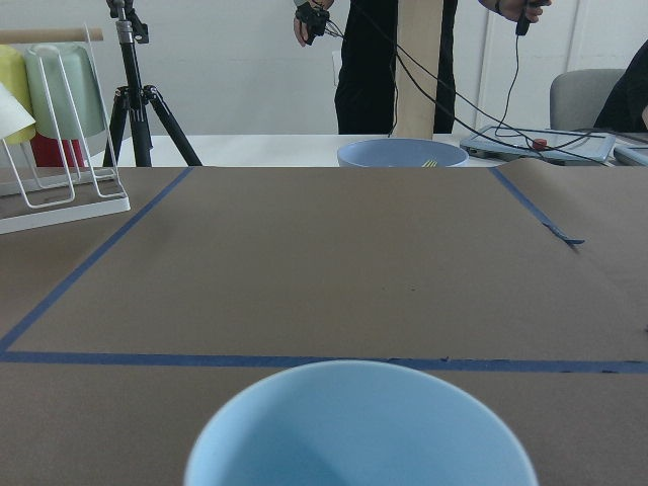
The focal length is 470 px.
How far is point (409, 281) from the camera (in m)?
0.35
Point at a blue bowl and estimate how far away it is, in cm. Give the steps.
Pixel: (381, 152)
Edges: (337, 152), (466, 152)
Span in pixels = 466 - 337 = 129 px
Physical span ≈ 19.4 cm
Distance = focal length · physical span / span in pixels = 470 · 19.4 / 129 = 70.7 cm
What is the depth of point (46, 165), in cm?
64.3
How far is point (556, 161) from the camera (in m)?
0.94
